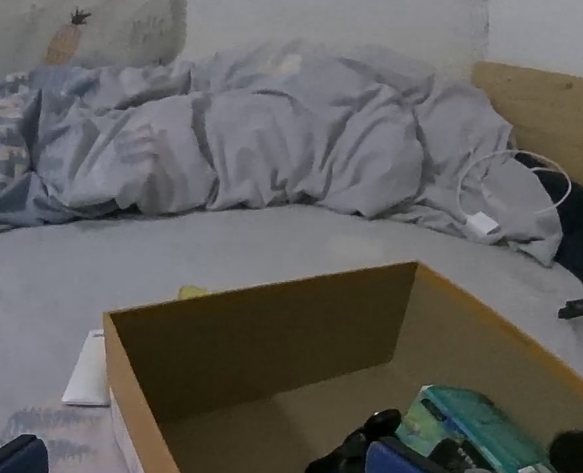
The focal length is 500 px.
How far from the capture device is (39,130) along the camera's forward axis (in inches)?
35.63

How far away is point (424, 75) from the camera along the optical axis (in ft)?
4.228

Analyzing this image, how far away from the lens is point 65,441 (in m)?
0.330

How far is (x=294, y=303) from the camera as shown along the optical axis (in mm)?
392

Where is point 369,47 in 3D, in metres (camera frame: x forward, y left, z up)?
(1.309, -0.229, 0.530)

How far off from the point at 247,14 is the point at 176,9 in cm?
20.4

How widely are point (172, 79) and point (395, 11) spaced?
746mm

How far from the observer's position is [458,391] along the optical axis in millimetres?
344

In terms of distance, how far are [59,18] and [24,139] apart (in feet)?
1.834

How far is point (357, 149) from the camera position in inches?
40.86

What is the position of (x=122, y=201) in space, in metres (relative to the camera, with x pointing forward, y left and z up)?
(0.817, 0.288, 0.067)

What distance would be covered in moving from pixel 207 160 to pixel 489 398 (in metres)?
0.719

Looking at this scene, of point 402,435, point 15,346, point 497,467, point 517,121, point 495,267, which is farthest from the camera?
point 517,121

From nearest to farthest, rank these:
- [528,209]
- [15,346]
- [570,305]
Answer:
1. [15,346]
2. [570,305]
3. [528,209]

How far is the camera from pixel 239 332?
1.223 ft

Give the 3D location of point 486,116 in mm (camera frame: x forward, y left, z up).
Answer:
(1221, -520, 329)

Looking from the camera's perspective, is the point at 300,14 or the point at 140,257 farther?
the point at 300,14

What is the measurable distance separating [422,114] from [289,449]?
1028mm

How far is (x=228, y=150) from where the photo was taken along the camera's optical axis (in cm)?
98.0

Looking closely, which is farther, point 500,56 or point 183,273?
point 500,56

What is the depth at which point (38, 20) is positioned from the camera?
118.4cm

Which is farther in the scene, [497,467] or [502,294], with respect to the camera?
[502,294]

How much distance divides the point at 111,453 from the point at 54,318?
0.783ft
